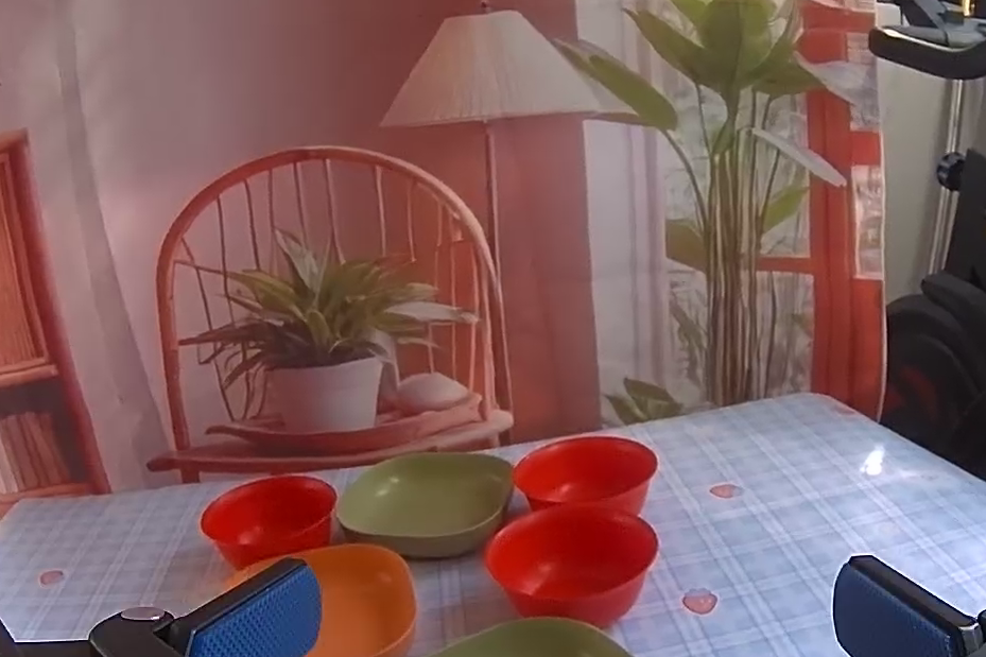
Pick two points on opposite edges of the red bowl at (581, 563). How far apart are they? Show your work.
Actual size ~ 11.1 cm
Edges: (486, 549), (646, 572)
Apparent size = sqrt((646 - 486)**2 + (572 - 549)**2) = 162 px
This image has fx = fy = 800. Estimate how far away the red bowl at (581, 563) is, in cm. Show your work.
Distance = focal length * actual size / apparent size = 800 * 11.1 / 162 = 54.8 cm
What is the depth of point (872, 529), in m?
0.59
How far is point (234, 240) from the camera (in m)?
0.82
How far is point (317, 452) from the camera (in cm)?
92.7
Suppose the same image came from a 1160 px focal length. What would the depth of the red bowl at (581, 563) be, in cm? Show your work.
Distance = focal length * actual size / apparent size = 1160 * 11.1 / 162 = 79.5 cm
